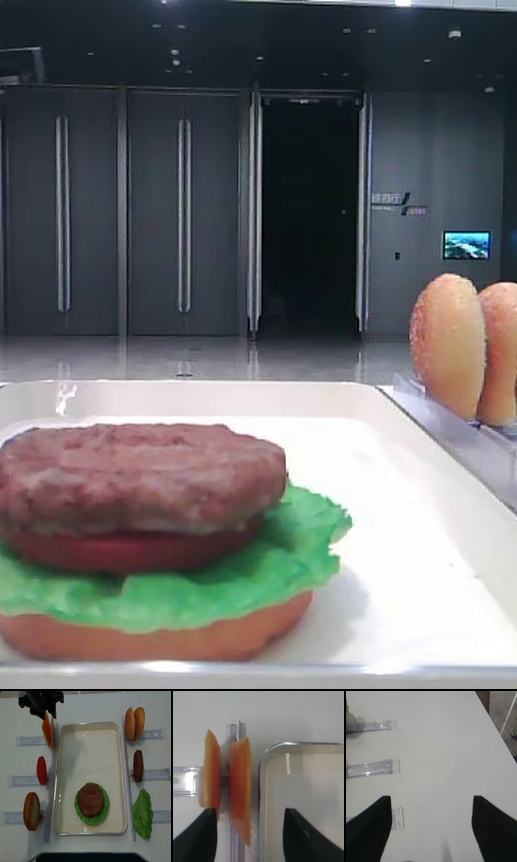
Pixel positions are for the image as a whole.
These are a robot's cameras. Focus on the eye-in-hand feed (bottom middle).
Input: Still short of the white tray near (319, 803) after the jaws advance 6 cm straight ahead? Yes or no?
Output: yes
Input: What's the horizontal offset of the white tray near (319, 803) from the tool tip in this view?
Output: right: 8.5 cm
